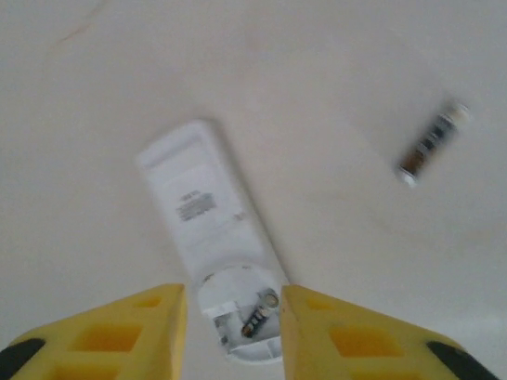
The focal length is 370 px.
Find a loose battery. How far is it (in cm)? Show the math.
Position in the image: (434, 145)
Edge pixels: (401, 178), (462, 102)
Size in pixels = sqrt((462 - 401)**2 + (178 - 102)**2) = 97 px
Physical size ~ 4.5 cm
Distance from the camera = focal length * physical size / size in pixels = 370 * 4.5 / 97 = 17.2 cm
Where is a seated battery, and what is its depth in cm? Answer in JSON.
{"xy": [257, 321], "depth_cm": 20.8}
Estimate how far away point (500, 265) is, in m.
0.171
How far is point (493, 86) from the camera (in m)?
0.165
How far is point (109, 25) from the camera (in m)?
0.244
